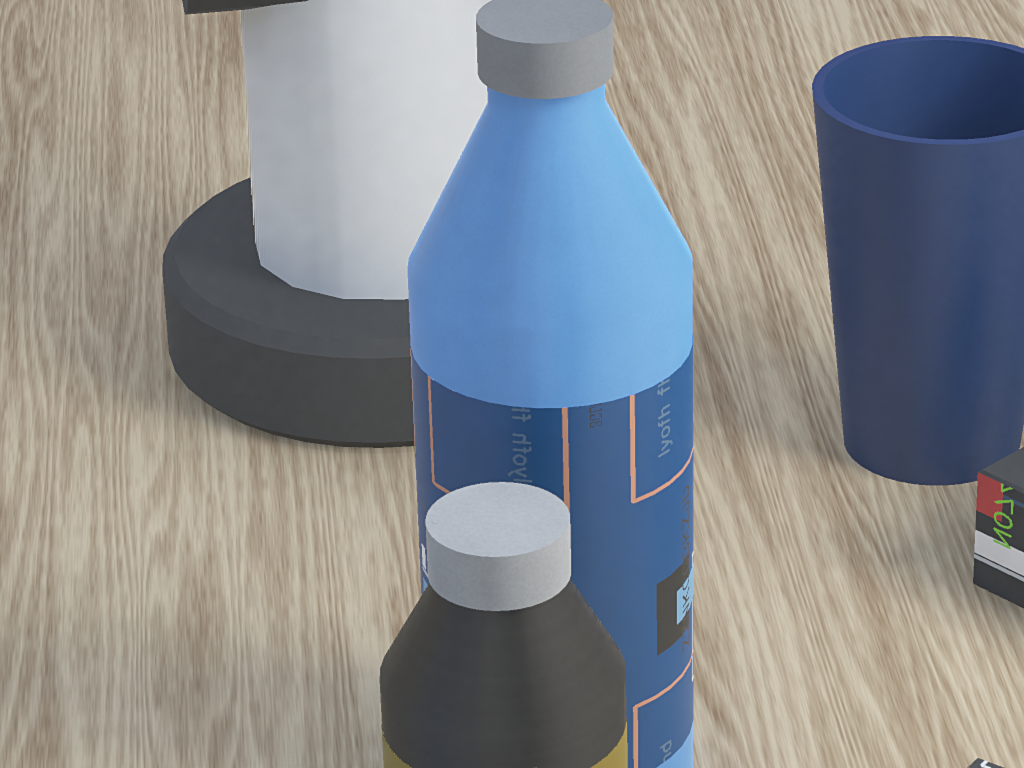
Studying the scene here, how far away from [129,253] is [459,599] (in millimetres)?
415

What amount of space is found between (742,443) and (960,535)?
0.251ft

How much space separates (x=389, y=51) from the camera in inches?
38.61

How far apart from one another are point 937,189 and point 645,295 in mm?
171

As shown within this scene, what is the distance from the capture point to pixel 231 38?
1273 mm

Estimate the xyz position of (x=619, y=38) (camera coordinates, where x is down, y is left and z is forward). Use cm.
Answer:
(-12.2, -3.8, 126.5)

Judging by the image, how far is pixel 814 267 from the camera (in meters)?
1.10

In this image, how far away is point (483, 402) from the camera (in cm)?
79.3

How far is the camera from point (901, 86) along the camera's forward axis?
98.9 centimetres

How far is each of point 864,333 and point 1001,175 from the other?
0.209ft

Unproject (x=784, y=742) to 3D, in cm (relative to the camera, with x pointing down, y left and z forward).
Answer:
(8.8, -6.7, 88.1)

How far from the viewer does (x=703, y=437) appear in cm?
101.4

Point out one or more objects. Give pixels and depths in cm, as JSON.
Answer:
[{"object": "cup", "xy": [926, 251], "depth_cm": 94.5}]

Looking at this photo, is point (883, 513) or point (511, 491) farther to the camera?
point (883, 513)

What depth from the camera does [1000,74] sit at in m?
0.98

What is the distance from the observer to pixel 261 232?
103.2 cm

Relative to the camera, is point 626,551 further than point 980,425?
No

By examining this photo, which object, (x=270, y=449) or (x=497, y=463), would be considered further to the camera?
(x=270, y=449)
